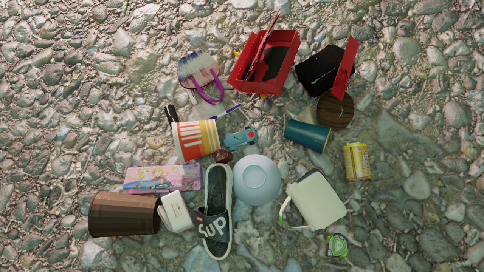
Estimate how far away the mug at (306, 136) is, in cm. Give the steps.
Opposite edges: (284, 128), (327, 141)
True size ≈ 12.8 cm
Size in the image = √((327 - 284)² + (141 - 128)²) = 45 px
Focal length ≈ 350 px
Distance from the camera = focal length × true size / size in the image = 350 × 12.8 / 45 = 99.6 cm
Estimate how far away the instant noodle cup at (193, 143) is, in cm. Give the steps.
Opposite edges: (174, 142), (217, 132)
True size ≈ 13.1 cm
Size in the image = √((217 - 174)² + (142 - 132)²) = 44 px
Distance from the camera = focal length × true size / size in the image = 350 × 13.1 / 44 = 104.2 cm
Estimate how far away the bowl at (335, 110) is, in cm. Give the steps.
Opposite edges: (330, 90), (330, 128)
True size ≈ 11.3 cm
Size in the image = 128 - 90 = 38 px
Distance from the camera = focal length × true size / size in the image = 350 × 11.3 / 38 = 104.1 cm
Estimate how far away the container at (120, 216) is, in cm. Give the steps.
Opposite edges: (88, 215), (161, 219)
True size ≈ 20.5 cm
Size in the image = √((161 - 88)² + (219 - 215)²) = 73 px
Distance from the camera = focal length × true size / size in the image = 350 × 20.5 / 73 = 98.3 cm
